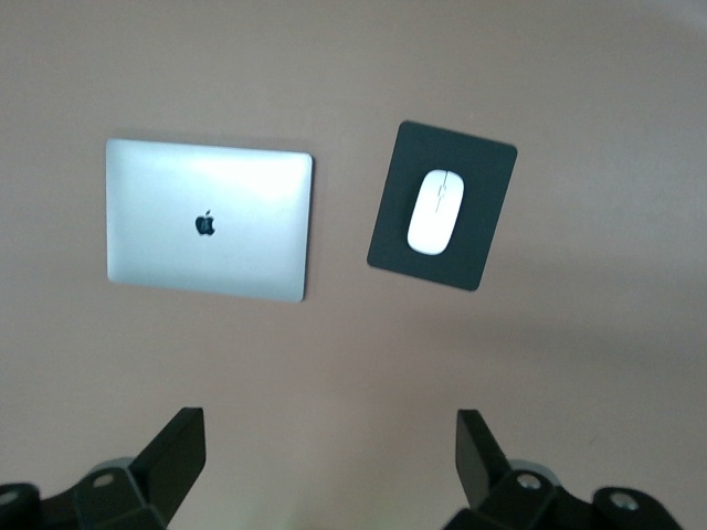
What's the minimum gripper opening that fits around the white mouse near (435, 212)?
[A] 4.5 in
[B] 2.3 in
[B]
